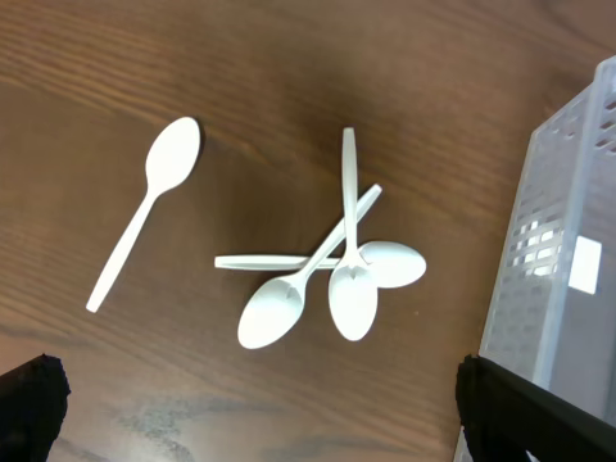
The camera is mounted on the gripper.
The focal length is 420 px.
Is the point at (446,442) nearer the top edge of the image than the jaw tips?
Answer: No.
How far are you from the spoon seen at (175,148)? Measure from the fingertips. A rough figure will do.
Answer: It's 0.27 meters.
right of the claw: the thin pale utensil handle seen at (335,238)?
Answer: Yes
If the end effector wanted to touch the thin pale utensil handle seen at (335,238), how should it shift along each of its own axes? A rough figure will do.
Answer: It's 0.06 meters to the right, 0.08 meters down and 0.23 meters forward.
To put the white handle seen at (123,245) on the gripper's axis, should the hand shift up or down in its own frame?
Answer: In the gripper's own frame, pointing straight at the white handle seen at (123,245) requires the gripper to move down.
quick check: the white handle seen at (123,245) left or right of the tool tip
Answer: Left.
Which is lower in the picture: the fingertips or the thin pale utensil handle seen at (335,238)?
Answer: The fingertips are lower in the picture.
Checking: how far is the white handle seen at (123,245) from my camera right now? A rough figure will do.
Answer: It's 0.33 meters away.
